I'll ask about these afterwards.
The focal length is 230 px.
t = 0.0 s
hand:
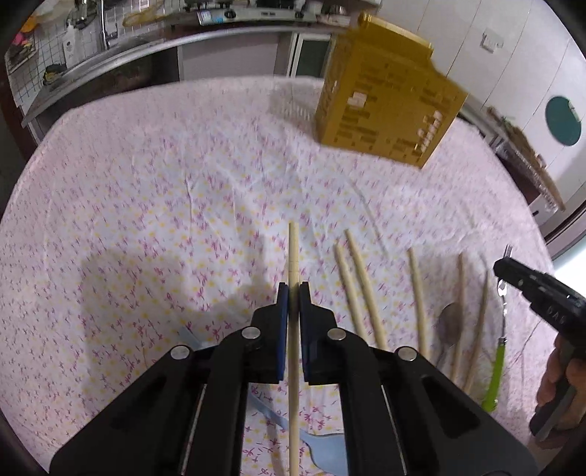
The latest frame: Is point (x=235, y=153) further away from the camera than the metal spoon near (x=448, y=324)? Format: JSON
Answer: {"result": true}
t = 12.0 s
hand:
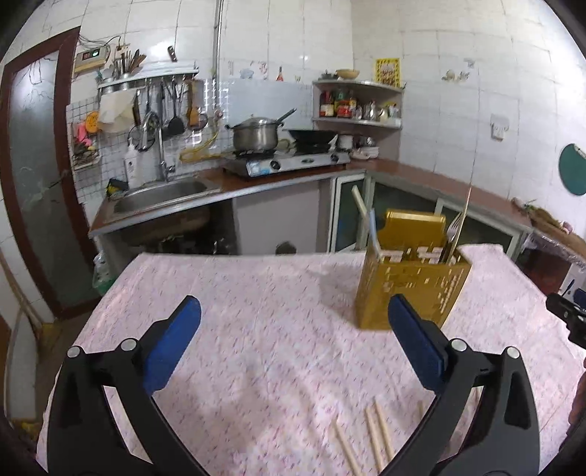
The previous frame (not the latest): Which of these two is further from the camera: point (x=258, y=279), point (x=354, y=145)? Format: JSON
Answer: {"result": "point (x=354, y=145)"}
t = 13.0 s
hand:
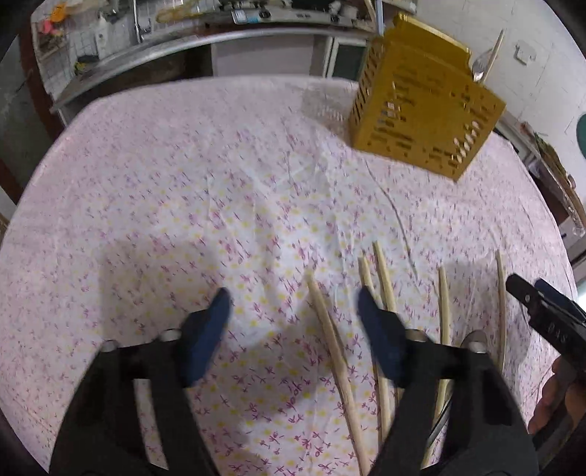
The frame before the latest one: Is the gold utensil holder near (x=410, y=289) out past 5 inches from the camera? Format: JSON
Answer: {"result": true}
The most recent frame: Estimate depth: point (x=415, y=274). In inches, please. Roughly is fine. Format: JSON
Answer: {"result_in": 6}
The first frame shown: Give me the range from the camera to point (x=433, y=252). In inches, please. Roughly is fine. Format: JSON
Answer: {"result_in": 8}
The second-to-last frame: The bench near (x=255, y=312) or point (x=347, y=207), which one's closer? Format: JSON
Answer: {"result": "bench near (x=255, y=312)"}
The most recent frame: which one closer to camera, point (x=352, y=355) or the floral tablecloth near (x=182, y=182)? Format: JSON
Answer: {"result": "point (x=352, y=355)"}
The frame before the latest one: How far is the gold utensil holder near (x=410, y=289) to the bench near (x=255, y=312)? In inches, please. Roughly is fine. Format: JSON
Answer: {"result_in": 9}
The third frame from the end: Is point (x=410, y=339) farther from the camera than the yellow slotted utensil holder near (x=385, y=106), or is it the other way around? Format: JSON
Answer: {"result": "yellow slotted utensil holder near (x=385, y=106)"}
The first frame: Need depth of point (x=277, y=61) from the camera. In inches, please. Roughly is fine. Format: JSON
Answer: {"result_in": 37}
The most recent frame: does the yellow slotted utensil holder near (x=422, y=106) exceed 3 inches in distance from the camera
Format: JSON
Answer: {"result": true}
